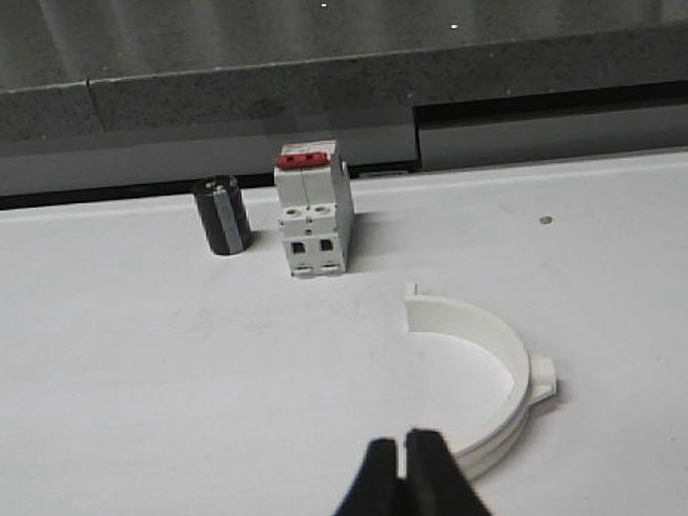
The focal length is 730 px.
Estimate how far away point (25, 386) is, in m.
0.400
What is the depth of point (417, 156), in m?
0.562
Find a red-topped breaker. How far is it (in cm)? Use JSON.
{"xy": [315, 209], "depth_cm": 44.3}
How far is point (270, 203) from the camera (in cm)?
54.9
